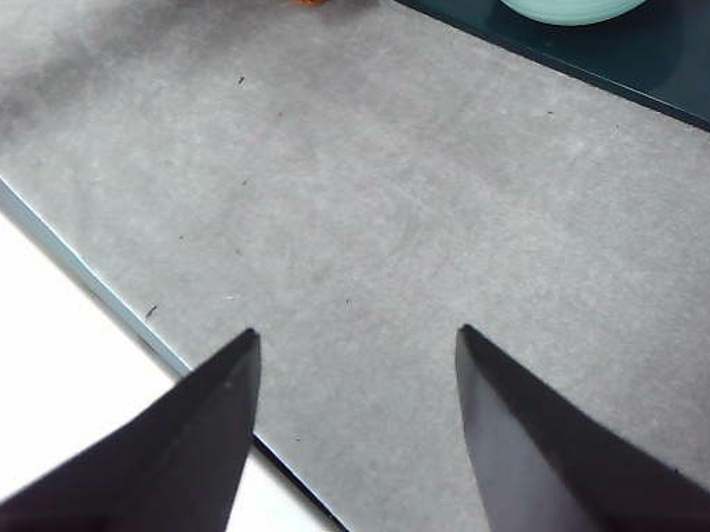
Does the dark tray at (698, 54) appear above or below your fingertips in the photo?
above
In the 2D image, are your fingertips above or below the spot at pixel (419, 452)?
above
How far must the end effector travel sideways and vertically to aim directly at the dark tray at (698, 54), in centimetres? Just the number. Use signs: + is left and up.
-17.5, +2.5
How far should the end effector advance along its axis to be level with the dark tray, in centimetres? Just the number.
22.0
